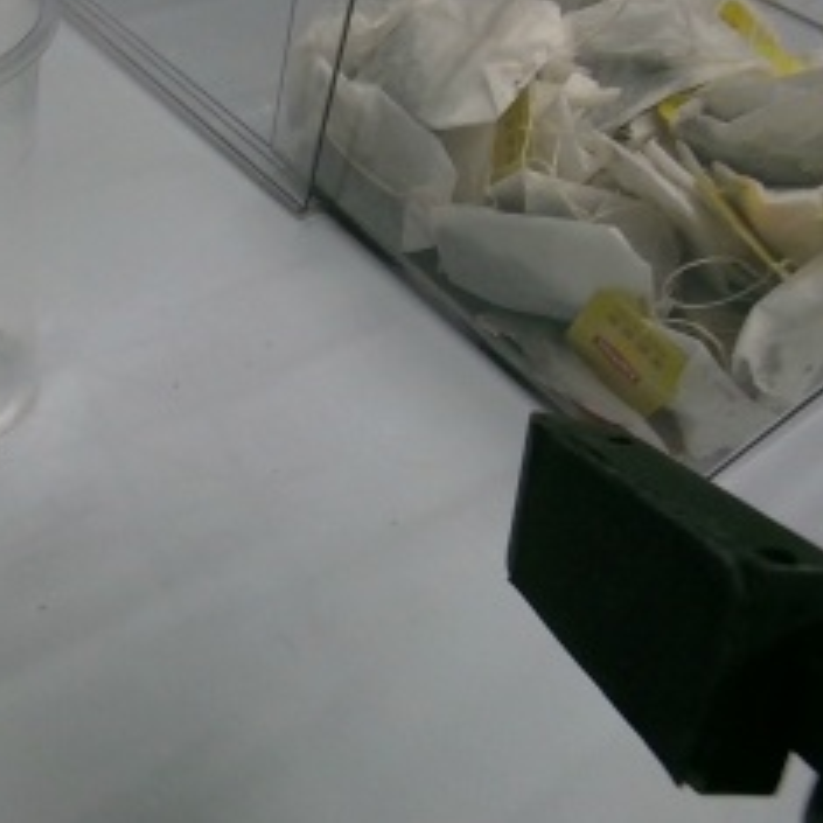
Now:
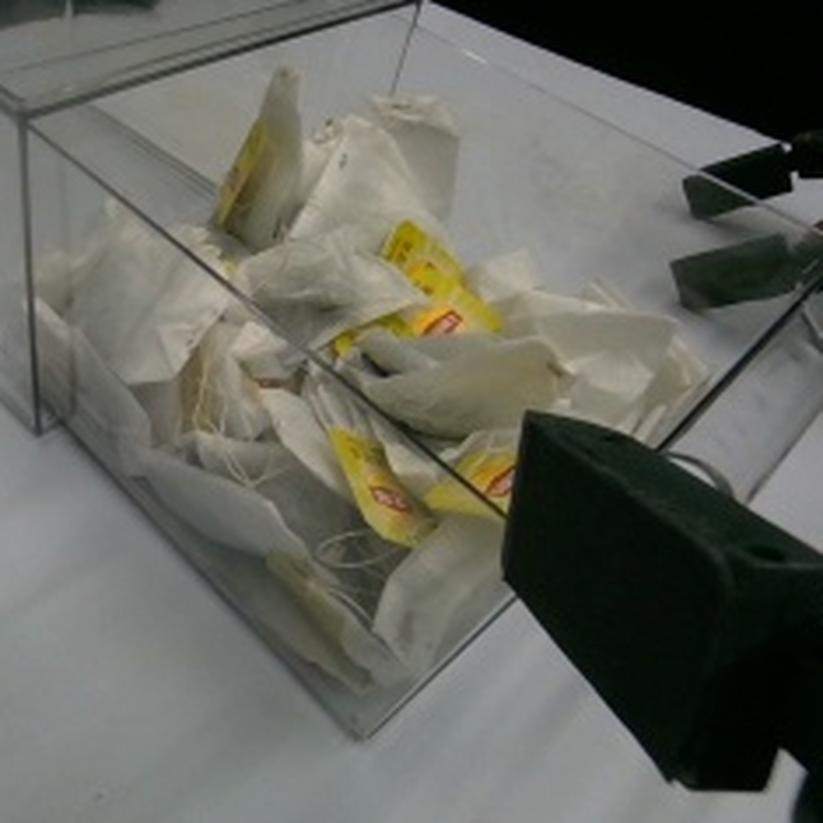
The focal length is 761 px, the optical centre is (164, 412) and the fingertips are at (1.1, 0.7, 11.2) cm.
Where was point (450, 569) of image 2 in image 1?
out of view
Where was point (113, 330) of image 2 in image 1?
[422, 81]
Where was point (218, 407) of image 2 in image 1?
[550, 145]
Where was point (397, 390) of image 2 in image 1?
[766, 123]
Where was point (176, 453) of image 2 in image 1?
[487, 204]
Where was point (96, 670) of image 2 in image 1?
[376, 422]
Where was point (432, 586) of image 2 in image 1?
[810, 314]
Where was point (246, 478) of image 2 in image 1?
[583, 212]
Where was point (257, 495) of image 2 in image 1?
[598, 226]
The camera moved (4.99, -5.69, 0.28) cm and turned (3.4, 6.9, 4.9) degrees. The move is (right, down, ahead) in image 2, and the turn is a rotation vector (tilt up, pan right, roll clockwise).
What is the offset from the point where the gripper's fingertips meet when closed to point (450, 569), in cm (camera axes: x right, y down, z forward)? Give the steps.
In image 1: out of view, so can't triangulate
Estimated depth ≈ 15.8 cm
Right of the camera = (x - centre x) * depth / focal length = (450 - 164) * 15.8 / 761 = 5.9 cm
Down from the camera = (y - centre y) * depth / focal length = (569 - 412) * 15.8 / 761 = 3.3 cm
Offset = (right, down, depth) - fingertips = (5.9, 3.3, 15.8) - (1.1, 0.7, 11.2) = (4.8, 2.6, 4.6) cm
Is that point where the fingertips would close? no
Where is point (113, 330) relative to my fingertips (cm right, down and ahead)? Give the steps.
In image 1: (422, 81)
Lens distortion: small
Corrected for the turn = (422, 81) rotated by (-3.4, -6.9, -4.9) degrees = (293, 127)
Parallax in y = 127 - 330 = -203 px
Pixels from centre = 127 - 412 = -285 px
Depth = (focal length * move down - pixels from centre * move ahead) / parallax = (761 * (-5.69) - (-285) * 0.28) / (-203) = (-4330.09 - (-79.8)) / (-203) = -4250.29 / (-203) = 20.9 cm
Right of the camera = (x - centre x) * depth / focal length = (113 - 164) * 20.9 / 761 = -1.4 cm
Down from the camera = (y - centre y) * depth / focal length = (330 - 412) * 20.9 / 761 = -2.3 cm
Offset = (right, down, depth) - fingertips = (-1.4, -2.3, 20.9) - (1.1, 0.7, 11.2) = (-2.5, -3.0, 9.7) cm
Is that point where the fingertips would close? no
